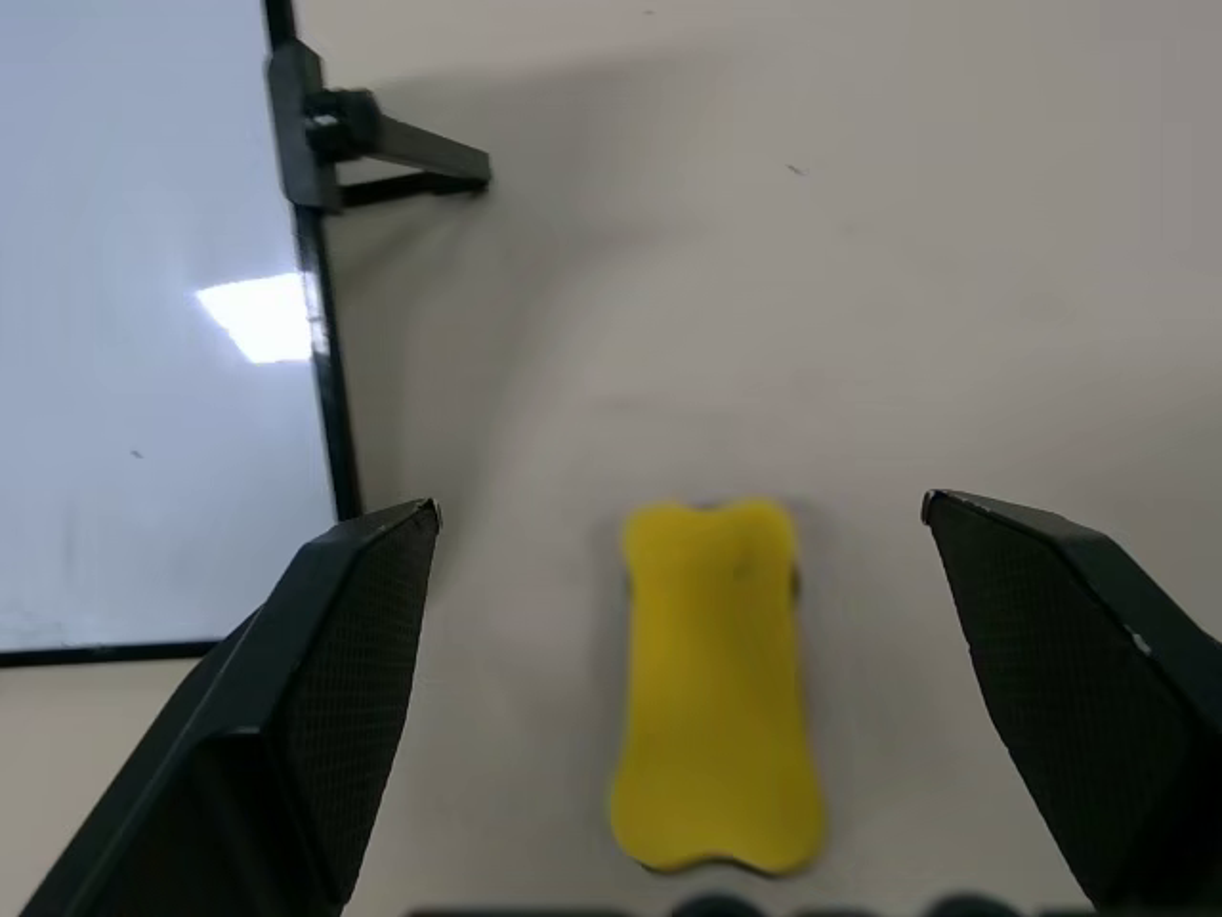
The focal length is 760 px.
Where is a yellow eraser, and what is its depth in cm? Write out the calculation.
Pixel: (716, 682)
Endpoints: (716, 505), (716, 862)
Span in the image = 862 − 505 = 357 px
True span ≈ 7.2 cm
Distance = focal length × true span / span in the image = 760 × 7.2 / 357 = 15.3 cm
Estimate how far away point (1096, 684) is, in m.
0.070
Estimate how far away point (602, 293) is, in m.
0.194
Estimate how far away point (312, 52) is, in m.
0.143
